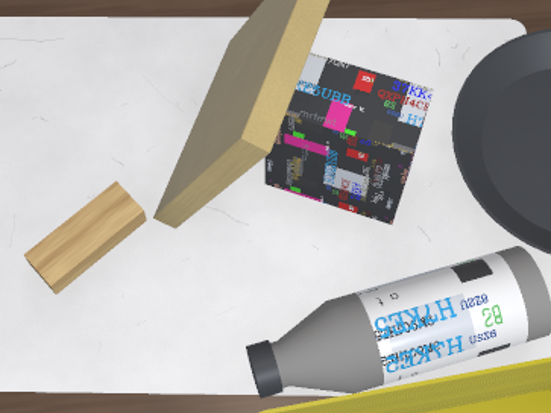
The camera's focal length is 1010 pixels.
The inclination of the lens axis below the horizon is 67°.
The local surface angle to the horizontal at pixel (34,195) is 0°.
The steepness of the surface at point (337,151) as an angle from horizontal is 90°.
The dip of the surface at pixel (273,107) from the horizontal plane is 22°.
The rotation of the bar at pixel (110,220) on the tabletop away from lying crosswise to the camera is 43°.
